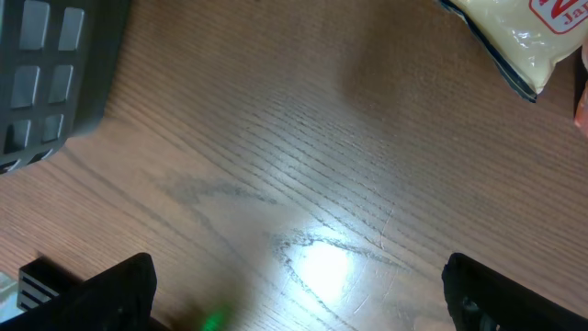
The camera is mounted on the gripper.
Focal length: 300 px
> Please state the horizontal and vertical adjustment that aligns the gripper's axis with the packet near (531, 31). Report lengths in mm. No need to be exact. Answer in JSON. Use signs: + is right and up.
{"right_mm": 105, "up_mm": 68}
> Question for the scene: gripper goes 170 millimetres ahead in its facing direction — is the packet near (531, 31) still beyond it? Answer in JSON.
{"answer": false}
